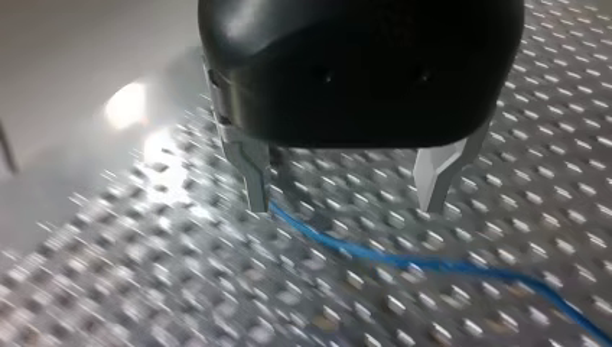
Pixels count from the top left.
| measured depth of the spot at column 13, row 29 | 36 centimeters. |
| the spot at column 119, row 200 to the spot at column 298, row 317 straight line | 12 centimeters. |
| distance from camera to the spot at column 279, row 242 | 21 centimeters. |
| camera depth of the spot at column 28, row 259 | 21 centimeters. |
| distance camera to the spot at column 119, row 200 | 23 centimeters. |
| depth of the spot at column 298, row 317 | 19 centimeters. |
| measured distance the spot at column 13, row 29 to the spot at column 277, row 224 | 31 centimeters. |
